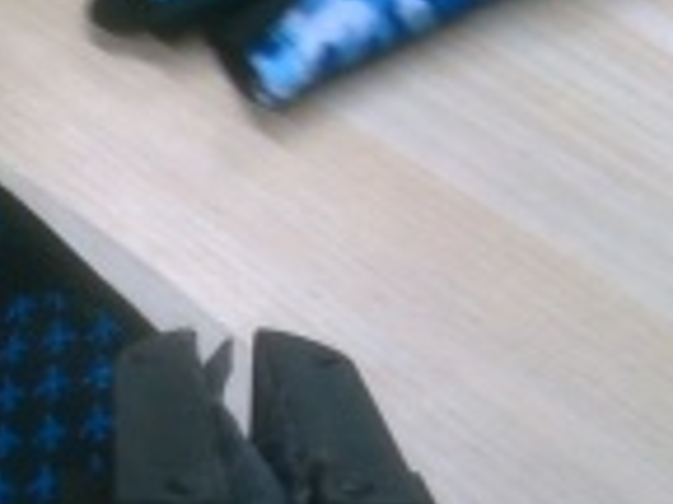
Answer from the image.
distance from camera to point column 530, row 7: 192 mm.
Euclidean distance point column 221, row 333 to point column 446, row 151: 49 mm.
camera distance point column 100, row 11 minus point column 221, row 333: 35 mm.
